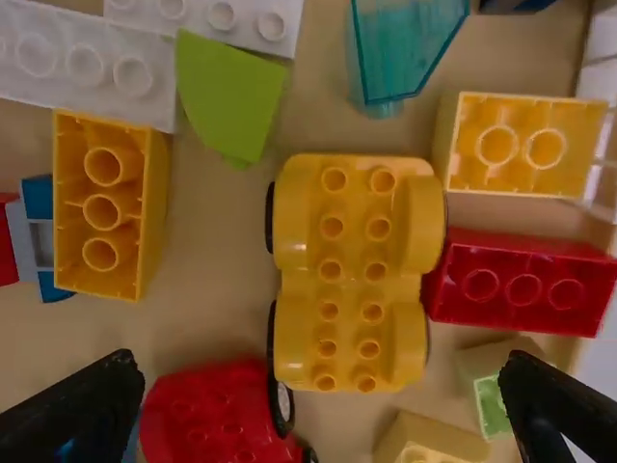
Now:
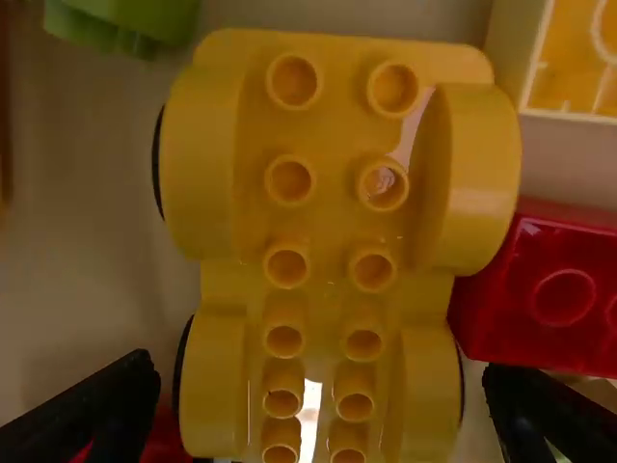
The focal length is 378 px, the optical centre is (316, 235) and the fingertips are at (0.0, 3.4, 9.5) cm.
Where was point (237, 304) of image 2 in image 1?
[301, 293]
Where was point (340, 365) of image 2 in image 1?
[360, 326]
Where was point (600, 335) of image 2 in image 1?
[504, 305]
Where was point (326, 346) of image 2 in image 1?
[351, 315]
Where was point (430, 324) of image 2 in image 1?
[408, 301]
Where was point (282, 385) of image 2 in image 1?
[327, 337]
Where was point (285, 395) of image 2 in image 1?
[329, 344]
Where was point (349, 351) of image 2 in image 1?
[364, 317]
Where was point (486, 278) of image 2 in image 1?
[437, 275]
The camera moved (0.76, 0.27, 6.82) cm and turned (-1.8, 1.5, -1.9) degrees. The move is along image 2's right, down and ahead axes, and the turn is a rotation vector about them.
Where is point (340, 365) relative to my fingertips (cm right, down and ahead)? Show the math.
Same point in image 1: (360, 326)
Lens distortion: small
Without the rotation = (360, 326) rotated by (1.8, -1.5, 1.9) degrees = (347, 315)
Shift in y = 315 - 365 = -50 px
Pixels from centre = 315 - 235 = 80 px
Depth = (focal length * move down - pixels from centre * move ahead) / shift = (378 * 0.27 - 80 * 6.82) / (-50) = (102.06 - 545.6) / (-50) = -443.54 / (-50) = 8.9 cm
Right of the camera = (x - centre x) * depth / focal length = (340 - 316) * 8.9 / 378 = 0.6 cm
Down from the camera = (y - centre y) * depth / focal length = (365 - 235) * 8.9 / 378 = 3.1 cm
From the fingertips = (right, down, depth) - fingertips = (0.6, 3.1, 8.9) - (0.0, 3.4, 9.5) = (0.6, -0.3, -0.6) cm
Between the fingers? yes
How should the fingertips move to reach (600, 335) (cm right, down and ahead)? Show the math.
Same point in image 1: (504, 305)
Lens distortion: small
Without the rotation = (504, 305) rotated by (1.8, -1.5, 1.9) degrees = (489, 298)
Shift in x = 489 - 600 = -111 px
Pixels from centre = 489 - 316 = 173 px
Depth = (focal length * move right - pixels from centre * move ahead) / shift = (378 * 0.76 - 173 * 6.82) / (-111) = (287.28 - 1179.86) / (-111) = -892.58 / (-111) = 8.0 cm
Right of the camera = (x - centre x) * depth / focal length = (600 - 316) * 8.0 / 378 = 6.0 cm
Down from the camera = (y - centre y) * depth / focal length = (335 - 235) * 8.0 / 378 = 2.1 cm
From the fingertips = (right, down, depth) - fingertips = (6.0, 2.1, 8.0) - (0.0, 3.4, 9.5) = (6.0, -1.3, -1.5) cm
Between the fingers? no
